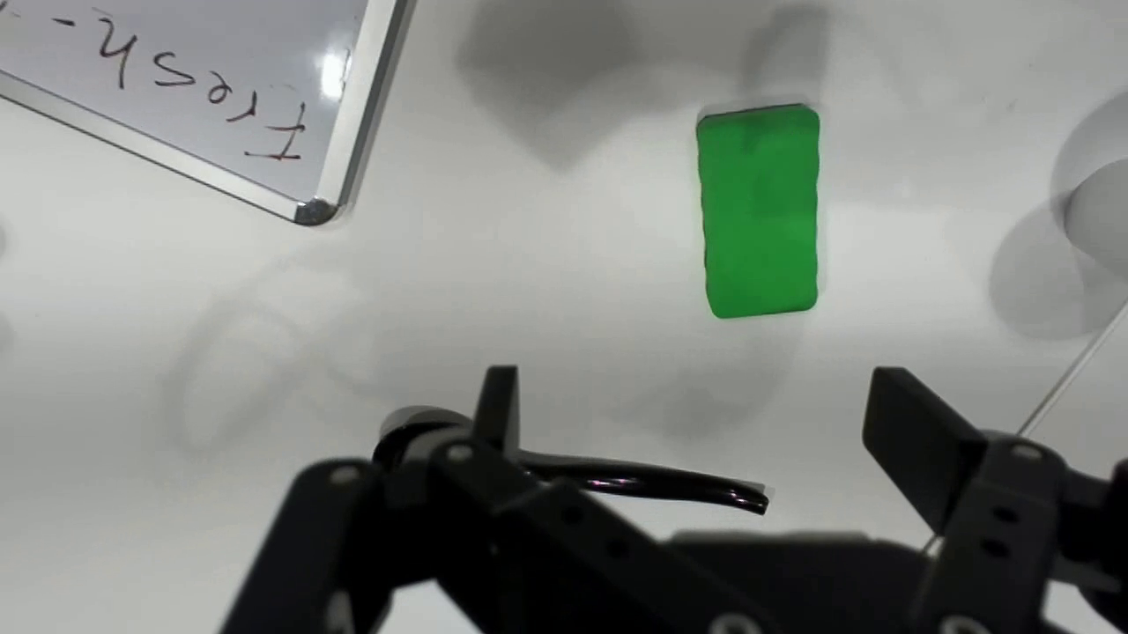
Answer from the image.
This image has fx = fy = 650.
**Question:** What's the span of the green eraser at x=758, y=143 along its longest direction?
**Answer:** I'd say 4.1 in.

